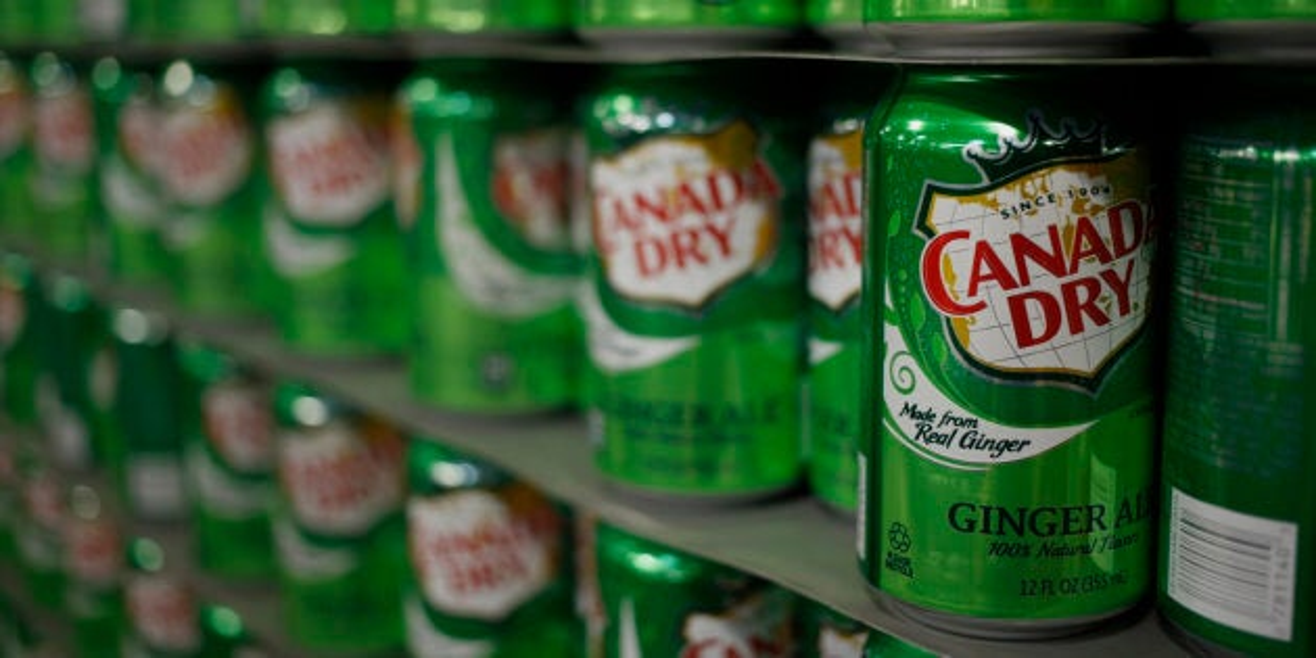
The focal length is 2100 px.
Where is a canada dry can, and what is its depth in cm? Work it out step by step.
Pixel: (1009, 354)
Endpoints: (1005, 74), (1009, 633)
Size in the image = √((1009 - 1005)² + (633 - 74)²) = 559 px
Actual size ≈ 12.4 cm
Depth = focal length × actual size / size in the image = 2100 × 12.4 / 559 = 46.6 cm
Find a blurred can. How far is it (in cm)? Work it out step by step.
Pixel: (694, 283)
Endpoints: (690, 65), (702, 500)
Size in the image = √((702 - 690)² + (500 - 65)²) = 435 px
Actual size ≈ 11.6 cm
Depth = focal length × actual size / size in the image = 2100 × 11.6 / 435 = 56.0 cm
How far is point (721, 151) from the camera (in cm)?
54.8
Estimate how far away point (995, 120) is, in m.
0.458
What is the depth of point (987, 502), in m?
0.469
